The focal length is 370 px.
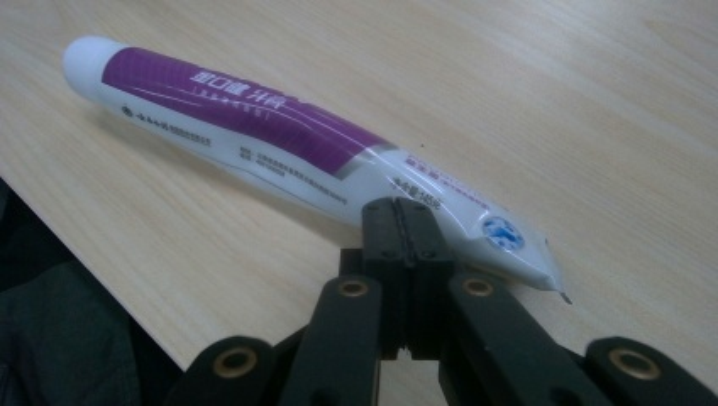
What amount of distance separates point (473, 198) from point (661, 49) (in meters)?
0.15

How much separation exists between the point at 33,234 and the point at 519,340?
180mm

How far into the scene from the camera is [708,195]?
0.467ft

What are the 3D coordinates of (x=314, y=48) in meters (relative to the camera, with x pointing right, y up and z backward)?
(-0.021, 0.074, -0.176)

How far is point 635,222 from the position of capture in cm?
13.9

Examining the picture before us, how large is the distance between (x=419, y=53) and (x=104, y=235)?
15.6cm

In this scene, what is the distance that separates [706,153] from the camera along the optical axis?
0.15m

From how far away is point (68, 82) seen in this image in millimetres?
143

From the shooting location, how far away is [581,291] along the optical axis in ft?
0.43

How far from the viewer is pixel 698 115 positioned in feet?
0.51

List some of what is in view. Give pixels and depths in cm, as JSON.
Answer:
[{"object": "tube", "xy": [280, 141], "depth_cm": 12.4}]

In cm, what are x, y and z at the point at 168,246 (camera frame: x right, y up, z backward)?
(-7.3, -1.7, -14.1)

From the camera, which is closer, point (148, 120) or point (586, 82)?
point (148, 120)

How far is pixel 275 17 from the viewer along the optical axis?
0.18 meters

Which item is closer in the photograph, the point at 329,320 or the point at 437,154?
the point at 329,320

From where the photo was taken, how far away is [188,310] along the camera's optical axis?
0.13 metres

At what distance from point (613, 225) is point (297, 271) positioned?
0.396 ft
